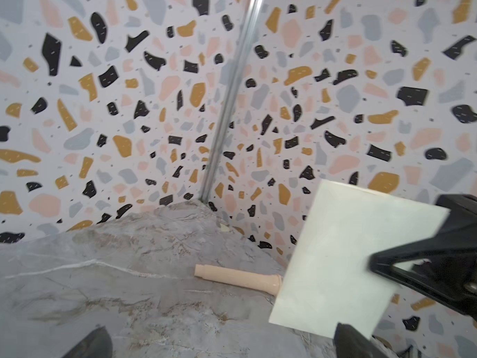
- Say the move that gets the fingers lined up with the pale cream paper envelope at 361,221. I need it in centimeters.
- right 10 cm / up 0 cm
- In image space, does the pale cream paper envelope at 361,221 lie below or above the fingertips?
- above
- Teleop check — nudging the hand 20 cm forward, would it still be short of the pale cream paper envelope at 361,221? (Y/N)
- N
